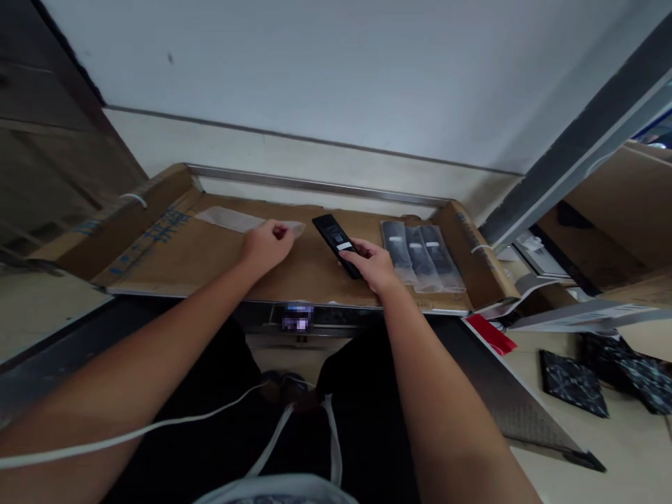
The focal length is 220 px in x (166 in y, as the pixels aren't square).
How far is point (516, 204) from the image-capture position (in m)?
0.377

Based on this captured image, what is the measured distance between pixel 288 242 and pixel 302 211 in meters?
0.211

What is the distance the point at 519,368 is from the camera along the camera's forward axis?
38.84 inches

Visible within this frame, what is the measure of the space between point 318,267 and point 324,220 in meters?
0.123

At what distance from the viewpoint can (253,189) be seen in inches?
20.93

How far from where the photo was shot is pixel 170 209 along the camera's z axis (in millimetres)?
452

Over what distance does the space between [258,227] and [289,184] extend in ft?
0.660

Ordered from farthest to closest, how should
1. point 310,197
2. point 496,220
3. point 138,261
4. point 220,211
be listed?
1. point 310,197
2. point 220,211
3. point 496,220
4. point 138,261

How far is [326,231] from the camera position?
403mm

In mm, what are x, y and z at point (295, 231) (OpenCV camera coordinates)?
(-77, -53, 430)

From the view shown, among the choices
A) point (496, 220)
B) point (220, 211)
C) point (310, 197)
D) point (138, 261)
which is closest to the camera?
point (138, 261)

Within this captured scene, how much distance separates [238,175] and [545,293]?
147.7 centimetres

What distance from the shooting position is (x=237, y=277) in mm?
328

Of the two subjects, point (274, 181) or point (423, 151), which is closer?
point (423, 151)

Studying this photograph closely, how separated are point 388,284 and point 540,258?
0.408 m

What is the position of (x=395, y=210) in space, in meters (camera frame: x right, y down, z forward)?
(0.161, -0.148, 0.587)

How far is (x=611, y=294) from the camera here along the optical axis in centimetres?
38.3

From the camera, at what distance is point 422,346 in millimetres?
281

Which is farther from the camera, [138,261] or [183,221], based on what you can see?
[183,221]

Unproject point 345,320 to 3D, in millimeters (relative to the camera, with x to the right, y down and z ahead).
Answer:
(27, 264, 641)

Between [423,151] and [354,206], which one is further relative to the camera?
[354,206]

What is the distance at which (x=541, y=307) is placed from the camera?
3.554 feet

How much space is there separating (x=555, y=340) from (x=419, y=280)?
1.391 meters
